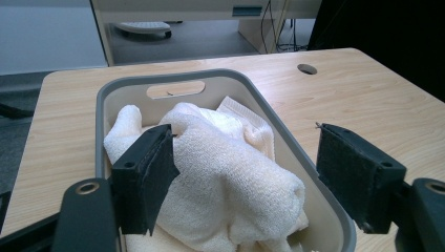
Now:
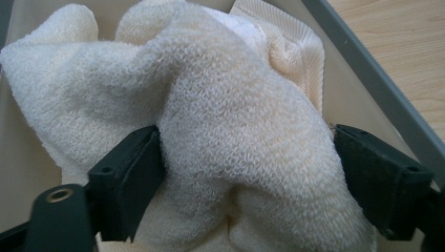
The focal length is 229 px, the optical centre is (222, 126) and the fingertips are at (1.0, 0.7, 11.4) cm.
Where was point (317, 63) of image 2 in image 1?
[270, 140]
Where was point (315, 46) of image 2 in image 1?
[268, 130]
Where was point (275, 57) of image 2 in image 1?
[247, 135]
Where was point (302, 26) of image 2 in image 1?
[261, 119]
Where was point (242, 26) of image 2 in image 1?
[228, 119]
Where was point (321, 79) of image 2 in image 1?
[273, 148]
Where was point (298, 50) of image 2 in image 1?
[259, 132]
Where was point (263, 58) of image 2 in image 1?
[241, 136]
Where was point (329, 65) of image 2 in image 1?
[276, 141]
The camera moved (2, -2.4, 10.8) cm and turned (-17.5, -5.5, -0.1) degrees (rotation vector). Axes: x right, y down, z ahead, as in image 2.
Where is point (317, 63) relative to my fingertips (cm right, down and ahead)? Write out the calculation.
In image 1: (270, 140)
Lens distortion: small
Without the rotation = (270, 140) rotated by (17.5, 5.5, 0.1) degrees = (295, 68)
Disparity in x = 295 - 317 = -22 px
Pixels from centre = 295 - 222 = 73 px
Depth = (focal length · move right - pixels from centre · move ahead) / disparity = (229 · 2 - 73 · 10.8) / (-22) = (458 - 788.4) / (-22) = -330.4 / (-22) = 15.0 cm
Right of the camera = (x - centre x) · depth / focal length = (317 - 222) · 15.0 / 229 = 6.2 cm
Down from the camera = (y - centre y) · depth / focal length = (63 - 126) · 15.0 / 229 = -4.1 cm
Offset = (right, down, depth) - fingertips = (6.2, -4.1, 15.0) - (1.0, 0.7, 11.4) = (5.2, -4.8, 3.6) cm
Between the fingers? no
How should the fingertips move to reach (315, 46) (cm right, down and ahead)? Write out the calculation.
In image 1: (268, 130)
Lens distortion: small
Without the rotation = (268, 130) rotated by (17.5, 5.5, 0.1) degrees = (294, 57)
Disparity in x = 294 - 315 = -21 px
Pixels from centre = 294 - 222 = 72 px
Depth = (focal length · move right - pixels from centre · move ahead) / disparity = (229 · 2 - 72 · 10.8) / (-21) = (458 - 777.6) / (-21) = -319.6 / (-21) = 15.2 cm
Right of the camera = (x - centre x) · depth / focal length = (315 - 222) · 15.2 / 229 = 6.2 cm
Down from the camera = (y - centre y) · depth / focal length = (46 - 126) · 15.2 / 229 = -5.3 cm
Offset = (right, down, depth) - fingertips = (6.2, -5.3, 15.2) - (1.0, 0.7, 11.4) = (5.2, -6.0, 3.8) cm
Between the fingers? no
